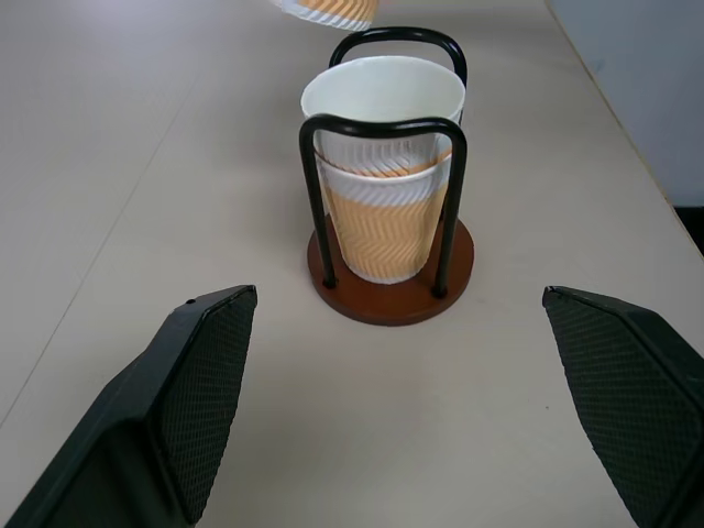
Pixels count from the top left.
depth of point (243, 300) 0.095 m
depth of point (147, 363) 0.066 m
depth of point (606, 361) 0.079 m
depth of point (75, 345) 0.253 m
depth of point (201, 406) 0.072 m
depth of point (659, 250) 0.268 m
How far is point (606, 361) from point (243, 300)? 0.073 m
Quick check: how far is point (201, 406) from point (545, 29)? 0.539 m
